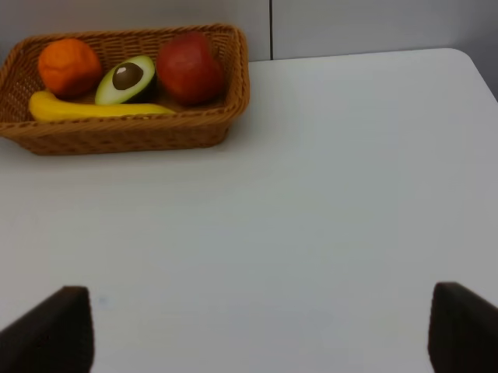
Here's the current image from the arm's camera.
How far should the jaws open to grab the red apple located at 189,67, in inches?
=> I'd say 2.8 in.
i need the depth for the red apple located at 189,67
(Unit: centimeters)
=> 53.1 cm from the camera.
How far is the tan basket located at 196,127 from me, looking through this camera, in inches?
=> 19.3 in or so.
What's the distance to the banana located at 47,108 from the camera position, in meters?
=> The depth is 0.541 m.
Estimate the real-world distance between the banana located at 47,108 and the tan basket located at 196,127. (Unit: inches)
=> My estimate is 7.2 in.
